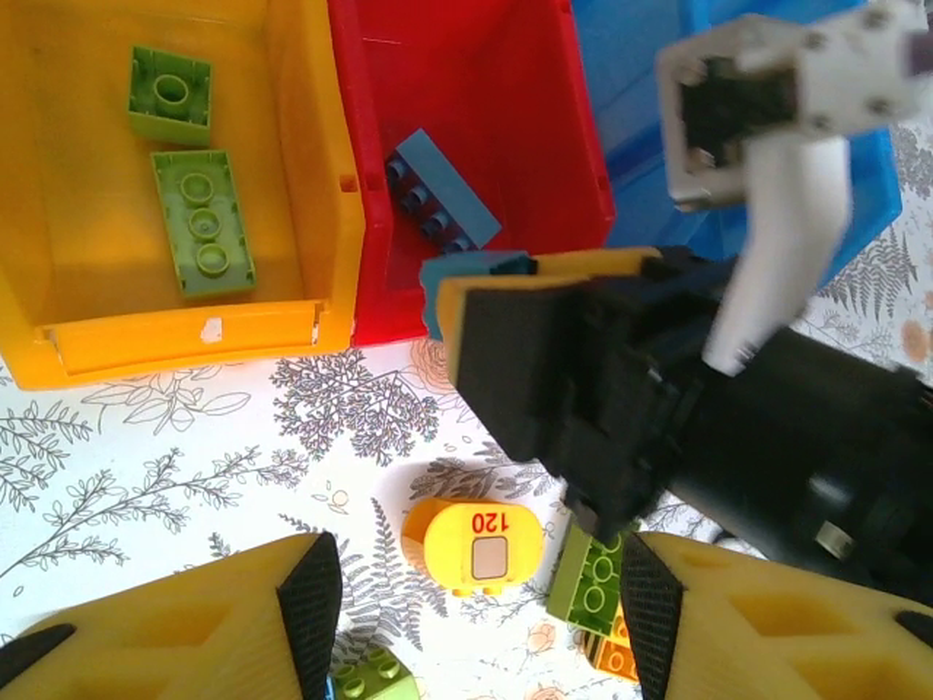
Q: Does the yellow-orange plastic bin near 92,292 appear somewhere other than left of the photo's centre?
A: no
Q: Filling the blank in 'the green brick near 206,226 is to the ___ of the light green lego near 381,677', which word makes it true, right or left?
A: left
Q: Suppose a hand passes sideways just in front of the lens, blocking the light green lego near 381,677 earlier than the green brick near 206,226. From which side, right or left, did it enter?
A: right
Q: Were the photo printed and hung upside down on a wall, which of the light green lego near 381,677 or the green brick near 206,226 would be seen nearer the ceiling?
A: the light green lego
